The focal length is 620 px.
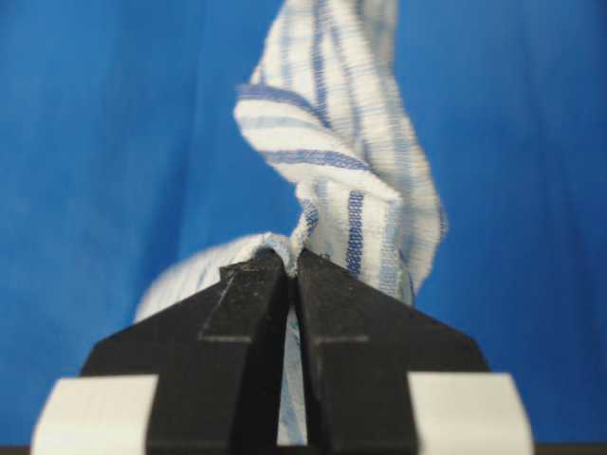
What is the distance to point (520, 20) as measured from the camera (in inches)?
19.18

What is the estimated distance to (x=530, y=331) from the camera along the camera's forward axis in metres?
0.389

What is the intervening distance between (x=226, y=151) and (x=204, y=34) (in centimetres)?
9.8

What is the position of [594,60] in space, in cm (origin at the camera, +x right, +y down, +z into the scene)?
(22.8, -13.7, 47.7)

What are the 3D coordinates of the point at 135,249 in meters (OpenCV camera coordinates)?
(-0.109, 0.009, 0.408)

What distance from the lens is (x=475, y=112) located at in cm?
45.2

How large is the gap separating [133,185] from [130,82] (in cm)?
8.1

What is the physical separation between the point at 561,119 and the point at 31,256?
1.259 ft

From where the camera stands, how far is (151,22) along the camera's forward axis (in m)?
0.466

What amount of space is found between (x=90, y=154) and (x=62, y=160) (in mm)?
20

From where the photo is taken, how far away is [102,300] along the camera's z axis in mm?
393

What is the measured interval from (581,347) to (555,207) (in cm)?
9.8

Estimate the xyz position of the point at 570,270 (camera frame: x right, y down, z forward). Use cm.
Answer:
(17.9, 2.3, 40.7)

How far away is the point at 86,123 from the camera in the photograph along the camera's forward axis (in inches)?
17.22

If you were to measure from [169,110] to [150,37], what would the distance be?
0.208 ft

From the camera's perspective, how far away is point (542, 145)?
1.459ft

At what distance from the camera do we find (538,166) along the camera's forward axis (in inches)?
17.22

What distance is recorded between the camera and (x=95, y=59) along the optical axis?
1.489ft
